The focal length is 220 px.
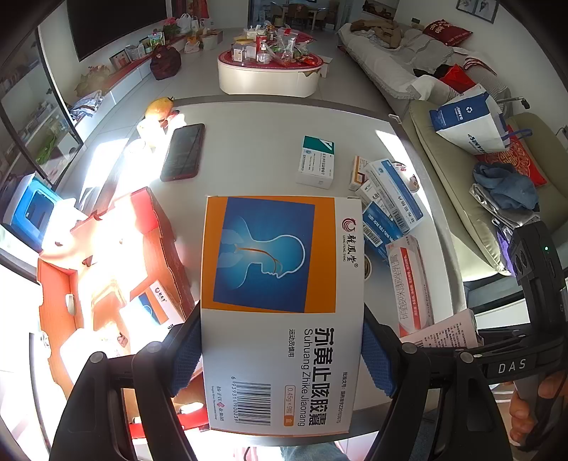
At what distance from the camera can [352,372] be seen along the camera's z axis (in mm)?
85

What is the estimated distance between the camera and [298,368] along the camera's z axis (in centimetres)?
8.5

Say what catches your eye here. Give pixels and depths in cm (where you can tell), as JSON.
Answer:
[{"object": "cough-capsule box", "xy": [280, 305], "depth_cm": 9.1}, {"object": "table", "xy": [256, 142], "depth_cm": 34.7}, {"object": "red tray", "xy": [107, 255]}]

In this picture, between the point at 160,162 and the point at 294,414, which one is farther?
the point at 160,162

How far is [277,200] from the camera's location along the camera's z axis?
0.335ft

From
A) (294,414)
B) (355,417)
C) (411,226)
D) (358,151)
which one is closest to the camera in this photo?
(294,414)

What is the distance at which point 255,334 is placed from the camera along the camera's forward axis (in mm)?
88

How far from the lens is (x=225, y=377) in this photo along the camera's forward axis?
0.276ft

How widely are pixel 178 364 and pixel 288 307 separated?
0.167ft

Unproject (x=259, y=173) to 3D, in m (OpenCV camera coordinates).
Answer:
(-0.036, -0.109, 0.320)

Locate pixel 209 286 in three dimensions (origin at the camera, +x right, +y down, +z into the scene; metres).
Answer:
(-0.033, 0.019, 0.093)

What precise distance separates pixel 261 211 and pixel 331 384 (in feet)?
0.29

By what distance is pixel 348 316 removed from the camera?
0.295 ft

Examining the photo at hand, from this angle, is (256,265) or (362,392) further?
(362,392)

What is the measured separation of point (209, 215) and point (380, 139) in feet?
1.42

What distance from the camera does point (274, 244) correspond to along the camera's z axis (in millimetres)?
97

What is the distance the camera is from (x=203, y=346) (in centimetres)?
8.7

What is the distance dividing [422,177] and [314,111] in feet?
0.88
